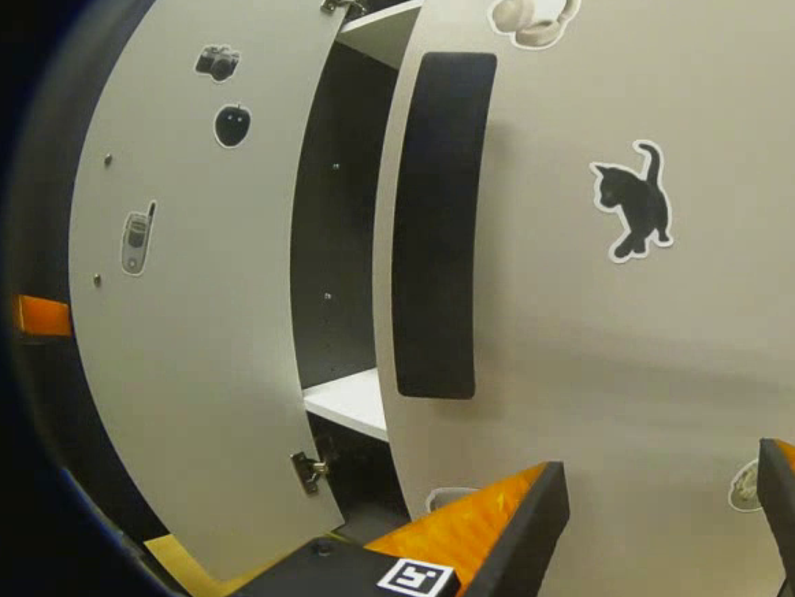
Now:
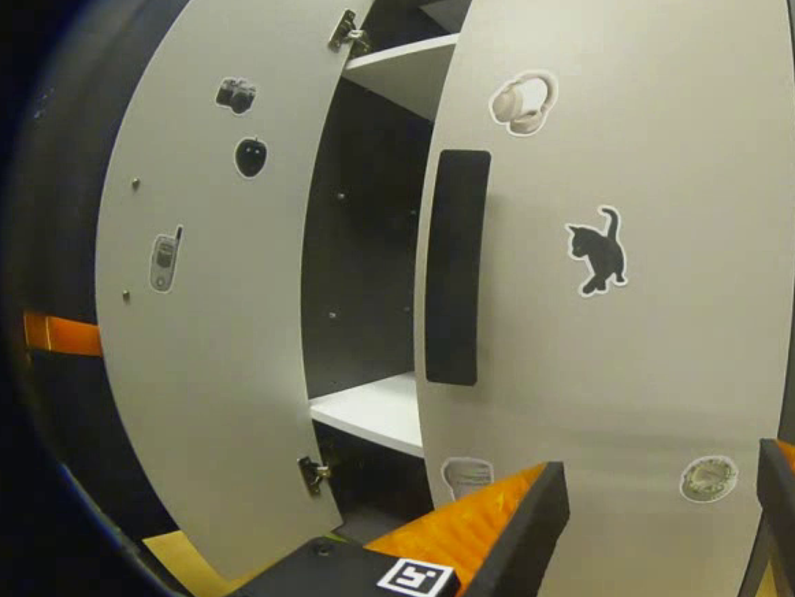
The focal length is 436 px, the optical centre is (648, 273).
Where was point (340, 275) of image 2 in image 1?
[335, 253]
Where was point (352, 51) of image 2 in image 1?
[347, 14]
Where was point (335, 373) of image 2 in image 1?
[331, 359]
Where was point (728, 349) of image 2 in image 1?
[787, 321]
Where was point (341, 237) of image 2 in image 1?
[336, 211]
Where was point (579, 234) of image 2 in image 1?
[609, 177]
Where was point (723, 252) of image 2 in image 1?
[779, 203]
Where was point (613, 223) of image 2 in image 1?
[654, 164]
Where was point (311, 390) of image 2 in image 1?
[304, 379]
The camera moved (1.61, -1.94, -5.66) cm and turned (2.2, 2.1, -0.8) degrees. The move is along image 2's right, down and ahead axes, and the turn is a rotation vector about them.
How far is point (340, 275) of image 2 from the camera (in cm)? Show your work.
Same point in image 1: (335, 253)
Lens distortion: too large to triangulate
Estimated depth ≈ 45.2 cm
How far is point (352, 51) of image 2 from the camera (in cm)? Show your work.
Same point in image 1: (347, 14)
Lens distortion: too large to triangulate
Estimated depth ≈ 38.0 cm
